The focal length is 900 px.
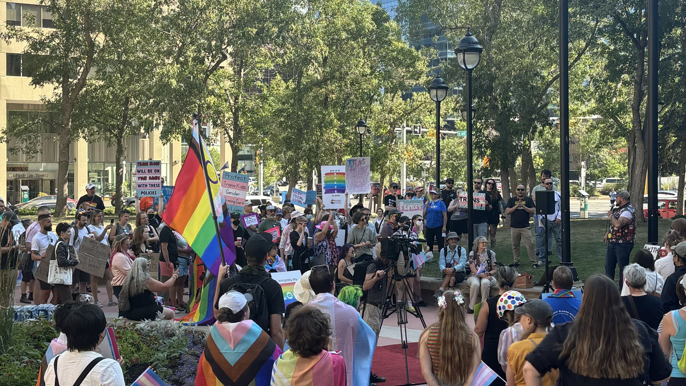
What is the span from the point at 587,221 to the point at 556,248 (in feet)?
50.2

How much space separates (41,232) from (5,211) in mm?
1751

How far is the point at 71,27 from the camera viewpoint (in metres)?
34.3

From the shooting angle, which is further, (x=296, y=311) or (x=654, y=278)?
(x=654, y=278)

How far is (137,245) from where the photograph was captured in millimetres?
15729

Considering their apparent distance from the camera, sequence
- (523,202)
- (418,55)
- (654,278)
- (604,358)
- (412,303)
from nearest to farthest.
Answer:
(604,358)
(654,278)
(412,303)
(523,202)
(418,55)

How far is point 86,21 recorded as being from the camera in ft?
112

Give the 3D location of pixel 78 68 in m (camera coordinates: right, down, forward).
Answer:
(-11.07, -5.21, 37.55)

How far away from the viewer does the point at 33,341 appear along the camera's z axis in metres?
9.56

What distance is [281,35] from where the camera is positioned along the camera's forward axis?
3710 centimetres

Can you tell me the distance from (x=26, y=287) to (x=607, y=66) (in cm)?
2330

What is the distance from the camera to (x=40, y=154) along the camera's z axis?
6146cm

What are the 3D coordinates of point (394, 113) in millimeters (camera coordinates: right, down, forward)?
(2549, -3917, 43970)

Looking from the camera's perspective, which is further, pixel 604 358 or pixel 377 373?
pixel 377 373

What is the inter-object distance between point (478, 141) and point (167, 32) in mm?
13247

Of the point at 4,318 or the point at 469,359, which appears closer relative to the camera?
the point at 469,359

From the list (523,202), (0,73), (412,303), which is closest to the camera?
(412,303)

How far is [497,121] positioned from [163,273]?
2189cm

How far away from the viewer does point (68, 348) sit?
5.09 meters

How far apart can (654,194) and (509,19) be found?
23.9 metres

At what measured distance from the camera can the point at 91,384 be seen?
15.9ft

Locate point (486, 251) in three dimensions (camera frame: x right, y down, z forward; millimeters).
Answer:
(2288, 928, 14337)

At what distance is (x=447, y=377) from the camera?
6064mm
